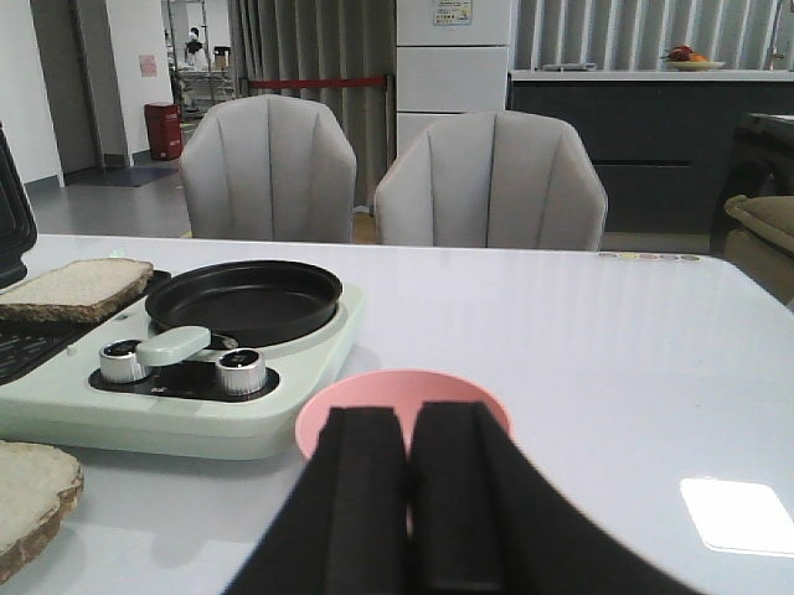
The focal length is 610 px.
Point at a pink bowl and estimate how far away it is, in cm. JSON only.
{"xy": [398, 389], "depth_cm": 42.9}
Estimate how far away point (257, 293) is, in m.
0.587
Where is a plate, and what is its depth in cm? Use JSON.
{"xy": [687, 67], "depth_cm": 312.8}
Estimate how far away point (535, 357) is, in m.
0.585
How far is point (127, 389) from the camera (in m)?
0.412
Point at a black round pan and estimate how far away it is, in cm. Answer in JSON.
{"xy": [257, 303], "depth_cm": 56.5}
